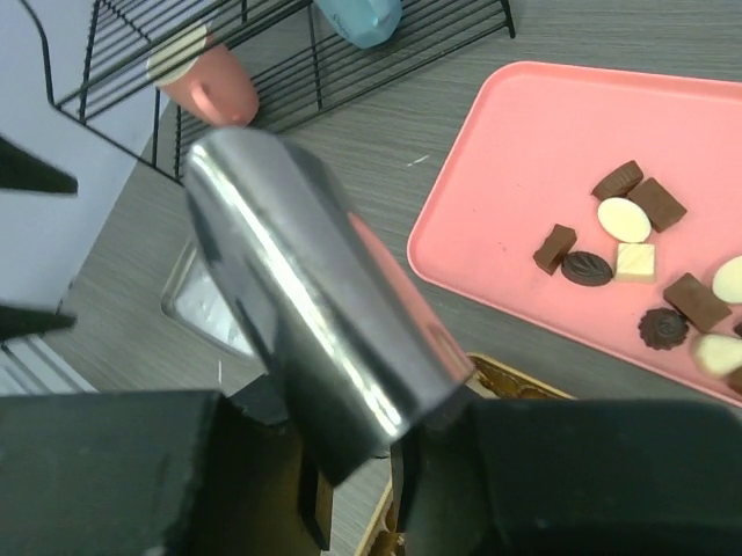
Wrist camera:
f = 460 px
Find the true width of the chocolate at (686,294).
The physical width of the chocolate at (686,294) comes out to 2.3cm.

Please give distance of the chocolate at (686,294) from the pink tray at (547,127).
Measured in 3D, the distance from the chocolate at (686,294) to the pink tray at (547,127) is 17.7cm.

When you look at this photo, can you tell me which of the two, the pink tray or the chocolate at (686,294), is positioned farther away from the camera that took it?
Comparing the chocolate at (686,294) and the pink tray, the more distant object is the pink tray.

